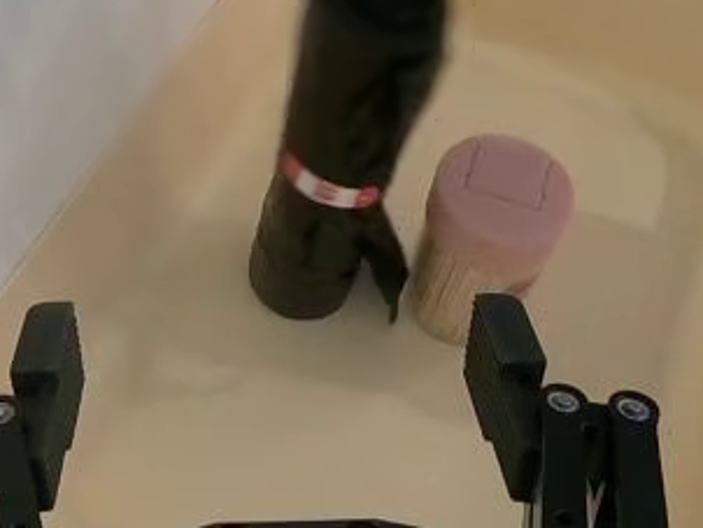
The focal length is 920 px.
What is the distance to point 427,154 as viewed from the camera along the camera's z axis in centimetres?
47.0

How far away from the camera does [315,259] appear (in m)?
0.367

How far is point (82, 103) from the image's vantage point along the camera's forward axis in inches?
13.50

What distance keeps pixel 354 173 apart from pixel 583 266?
0.161m

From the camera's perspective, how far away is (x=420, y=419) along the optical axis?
1.297ft

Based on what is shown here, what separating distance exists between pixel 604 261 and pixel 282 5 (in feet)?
0.669

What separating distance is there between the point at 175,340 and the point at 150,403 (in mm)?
32

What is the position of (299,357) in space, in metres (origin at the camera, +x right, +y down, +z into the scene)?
(-0.024, 0.041, 0.405)

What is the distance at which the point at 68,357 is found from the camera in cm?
15.9

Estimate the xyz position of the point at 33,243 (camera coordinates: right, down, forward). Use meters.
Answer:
(-0.121, -0.008, 0.337)

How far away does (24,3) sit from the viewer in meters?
0.277

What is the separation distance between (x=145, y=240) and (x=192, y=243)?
2.6 centimetres

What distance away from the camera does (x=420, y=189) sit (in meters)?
0.460

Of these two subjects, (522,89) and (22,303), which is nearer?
(22,303)

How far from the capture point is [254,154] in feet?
1.566

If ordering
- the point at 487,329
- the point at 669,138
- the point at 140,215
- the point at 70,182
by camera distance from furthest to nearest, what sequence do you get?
the point at 669,138 > the point at 140,215 > the point at 70,182 > the point at 487,329
